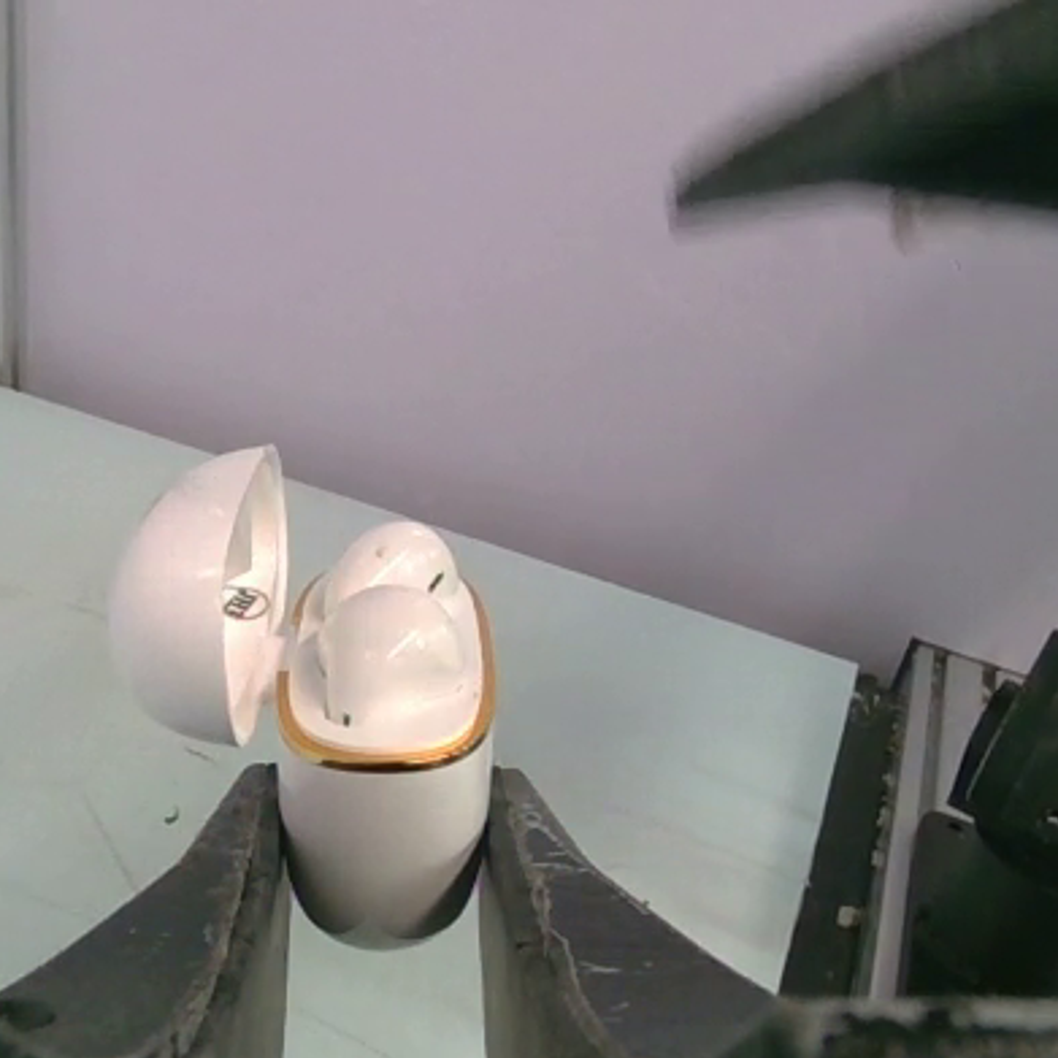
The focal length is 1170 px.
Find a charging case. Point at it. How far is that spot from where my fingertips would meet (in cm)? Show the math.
Where the fingertips would meet: pixel (397, 790), depth ≈ 14.9 cm
Charging case: pixel (363, 656), depth ≈ 11.5 cm
Ahead = object depth - fingertip depth = 11.5 - 14.9 = -3.4 cm
Right of the fingertips ≈ -0.3 cm
Down from the fingertips ≈ -1.7 cm
Distance = √(ahead² + right² + down²) = √((-3.4)² + (-0.3)² + (-1.7)²) = 3.8 cm
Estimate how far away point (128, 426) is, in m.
0.918
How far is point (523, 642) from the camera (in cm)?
67.2
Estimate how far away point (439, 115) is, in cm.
72.8
